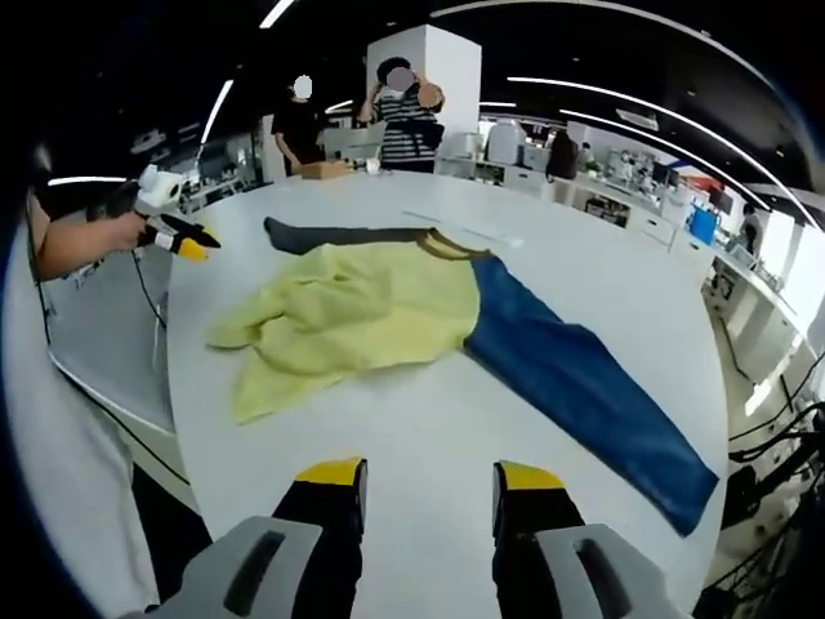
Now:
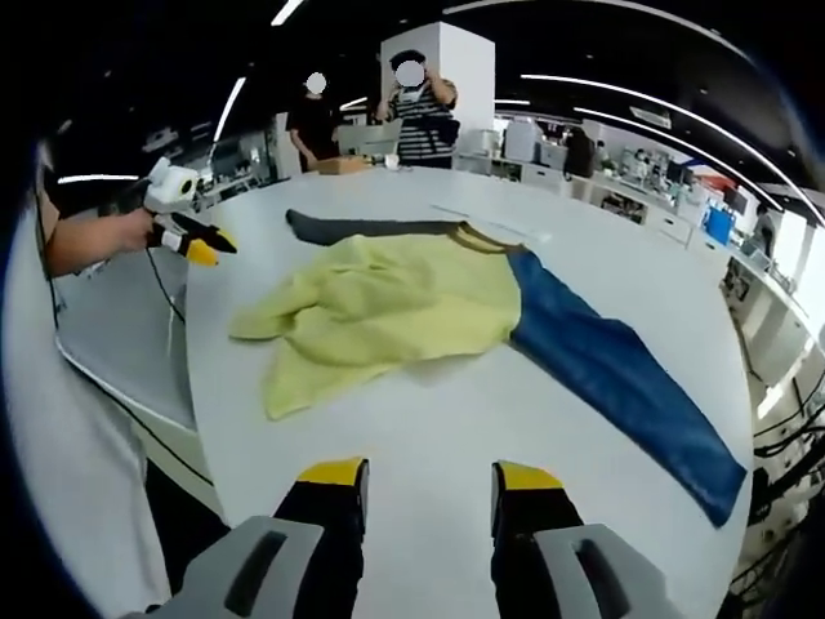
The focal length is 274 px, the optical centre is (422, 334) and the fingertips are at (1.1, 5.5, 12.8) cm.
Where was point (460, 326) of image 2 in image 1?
[415, 335]
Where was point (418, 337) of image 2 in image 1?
[370, 347]
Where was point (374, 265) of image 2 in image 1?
[339, 275]
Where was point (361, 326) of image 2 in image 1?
[321, 337]
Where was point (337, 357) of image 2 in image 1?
[297, 366]
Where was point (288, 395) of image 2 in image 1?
[252, 401]
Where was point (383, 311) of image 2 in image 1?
[341, 322]
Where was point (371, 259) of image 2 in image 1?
[338, 269]
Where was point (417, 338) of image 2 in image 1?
[369, 348]
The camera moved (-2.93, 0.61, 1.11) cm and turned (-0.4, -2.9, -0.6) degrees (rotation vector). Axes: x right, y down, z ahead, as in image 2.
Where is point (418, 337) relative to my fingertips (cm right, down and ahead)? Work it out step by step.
Same point in image 1: (370, 347)
Lens distortion: small
Without the rotation = (370, 347) rotated by (0.4, 2.9, 0.6) degrees = (384, 345)
Disparity in x = 384 − 418 = -34 px
Pixels from centre = 384 − 422 = -38 px
Depth = (focal length × move right − pixels from centre × move ahead) ÷ disparity = (274 × (-2.93) − (-38) × 1.11) ÷ (-34) = (-802.82 − (-42.18)) ÷ (-34) = -760.64 ÷ (-34) = 22.4 cm
Right of the camera = (x − centre x) × depth ÷ focal length = (418 − 422) × 22.4 ÷ 274 = -0.3 cm
Down from the camera = (y − centre y) × depth ÷ focal length = (337 − 334) × 22.4 ÷ 274 = 0.2 cm
From the fingertips = (right, down, depth) − fingertips = (-0.3, 0.2, 22.4) − (1.1, 5.5, 12.8) = (-1.4, -5.3, 9.6) cm
Would the fingertips close on that exact spot? no
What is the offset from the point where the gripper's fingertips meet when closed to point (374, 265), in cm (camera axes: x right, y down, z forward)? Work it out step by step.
Same point in image 1: (339, 275)
Lens distortion: too large to triangulate
Estimated depth ≈ 32.1 cm
Right of the camera ≈ -5.9 cm
Down from the camera ≈ -8.5 cm
From the fingertips = (right, down, depth) − fingertips = (-5.9, -8.5, 32.1) − (1.1, 5.5, 12.8) = (-7.0, -14.0, 19.3) cm
Would the fingertips close on that exact spot? no
